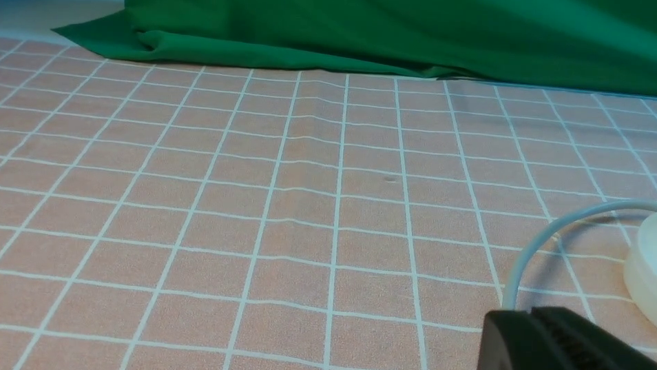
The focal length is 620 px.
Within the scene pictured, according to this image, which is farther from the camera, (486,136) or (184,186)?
(486,136)

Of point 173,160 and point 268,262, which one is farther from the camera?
point 173,160

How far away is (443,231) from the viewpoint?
416 millimetres

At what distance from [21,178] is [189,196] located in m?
0.119

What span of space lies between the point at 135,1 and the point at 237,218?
34.5 cm

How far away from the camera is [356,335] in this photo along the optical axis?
32.8 centimetres

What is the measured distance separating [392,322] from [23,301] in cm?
20.0

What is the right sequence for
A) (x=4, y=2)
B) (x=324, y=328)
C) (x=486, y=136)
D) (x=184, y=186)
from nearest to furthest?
(x=324, y=328), (x=184, y=186), (x=486, y=136), (x=4, y=2)

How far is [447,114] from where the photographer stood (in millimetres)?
570

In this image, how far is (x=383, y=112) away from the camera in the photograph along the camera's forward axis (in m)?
0.563

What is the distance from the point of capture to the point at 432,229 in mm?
416

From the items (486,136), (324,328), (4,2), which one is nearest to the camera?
(324,328)

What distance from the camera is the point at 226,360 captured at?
0.305 metres

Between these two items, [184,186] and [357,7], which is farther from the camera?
[357,7]

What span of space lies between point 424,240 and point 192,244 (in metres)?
0.149

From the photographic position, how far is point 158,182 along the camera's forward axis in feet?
1.431

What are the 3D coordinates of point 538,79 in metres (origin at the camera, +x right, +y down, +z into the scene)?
(0.211, -0.106, 0.643)

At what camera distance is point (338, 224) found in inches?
16.25

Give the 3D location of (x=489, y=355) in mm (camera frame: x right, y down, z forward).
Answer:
(27, 29, 107)

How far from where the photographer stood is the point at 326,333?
1.076 ft

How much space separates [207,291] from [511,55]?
42.7cm

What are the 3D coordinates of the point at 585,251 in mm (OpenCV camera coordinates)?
(165, 43, 412)

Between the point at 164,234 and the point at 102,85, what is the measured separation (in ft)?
0.797
